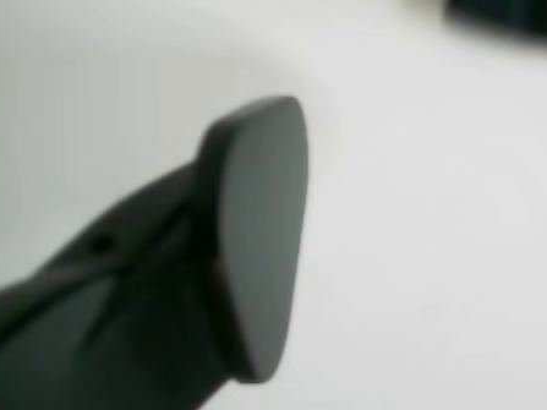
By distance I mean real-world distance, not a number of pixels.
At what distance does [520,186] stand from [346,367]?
5.8cm

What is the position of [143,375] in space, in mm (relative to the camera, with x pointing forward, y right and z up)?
(86, -14, -20)

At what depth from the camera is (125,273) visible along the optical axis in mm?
82

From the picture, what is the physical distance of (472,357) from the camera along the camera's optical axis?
5.99 inches

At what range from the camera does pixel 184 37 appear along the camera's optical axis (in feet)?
0.500

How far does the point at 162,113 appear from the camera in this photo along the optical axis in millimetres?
153

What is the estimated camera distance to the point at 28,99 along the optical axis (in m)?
0.156

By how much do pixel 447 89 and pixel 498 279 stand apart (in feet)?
0.152

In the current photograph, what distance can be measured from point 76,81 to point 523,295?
0.110 m

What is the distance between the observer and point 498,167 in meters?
0.149

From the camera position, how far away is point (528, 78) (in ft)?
0.482

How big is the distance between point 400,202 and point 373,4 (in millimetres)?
45

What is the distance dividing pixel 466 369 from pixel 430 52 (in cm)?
7.5

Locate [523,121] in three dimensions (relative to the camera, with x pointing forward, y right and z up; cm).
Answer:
(14.8, 5.8, 2.0)

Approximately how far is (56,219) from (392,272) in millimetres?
72

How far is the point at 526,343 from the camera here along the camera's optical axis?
0.151m

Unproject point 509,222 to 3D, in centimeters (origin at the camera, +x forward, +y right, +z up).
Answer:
(15.0, 5.5, -0.4)

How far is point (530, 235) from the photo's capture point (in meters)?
0.149
